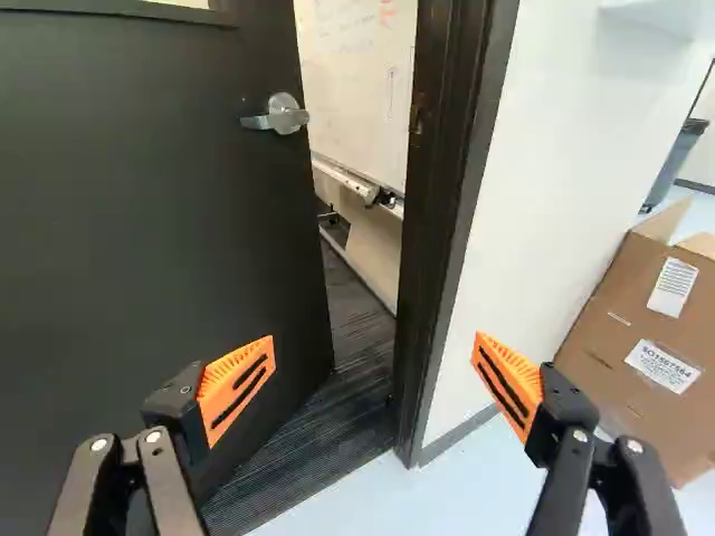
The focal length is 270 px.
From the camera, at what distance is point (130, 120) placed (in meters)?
0.393

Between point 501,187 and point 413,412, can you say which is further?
point 413,412

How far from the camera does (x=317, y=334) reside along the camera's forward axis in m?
0.998

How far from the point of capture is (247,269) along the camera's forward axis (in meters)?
0.657

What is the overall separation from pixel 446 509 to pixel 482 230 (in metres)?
0.860

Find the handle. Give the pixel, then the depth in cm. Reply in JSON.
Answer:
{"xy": [277, 115], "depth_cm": 52.8}

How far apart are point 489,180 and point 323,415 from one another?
1.014 meters

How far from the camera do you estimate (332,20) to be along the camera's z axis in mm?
1158

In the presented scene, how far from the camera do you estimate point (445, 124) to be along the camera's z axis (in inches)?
13.86

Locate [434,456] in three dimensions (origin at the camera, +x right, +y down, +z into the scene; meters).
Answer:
(0.226, 0.599, 0.899)

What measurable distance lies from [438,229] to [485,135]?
0.141 metres

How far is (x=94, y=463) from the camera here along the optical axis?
9.0 centimetres

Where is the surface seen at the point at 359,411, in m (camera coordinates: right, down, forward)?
(-0.033, 0.527, 1.064)

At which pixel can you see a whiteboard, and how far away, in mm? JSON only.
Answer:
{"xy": [363, 79], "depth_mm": 1048}

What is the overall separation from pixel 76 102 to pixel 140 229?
189 mm

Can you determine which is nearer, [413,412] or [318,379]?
[413,412]

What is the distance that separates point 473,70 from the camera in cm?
29.6

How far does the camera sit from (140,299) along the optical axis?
494 millimetres

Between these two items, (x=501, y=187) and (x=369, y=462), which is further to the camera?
(x=369, y=462)
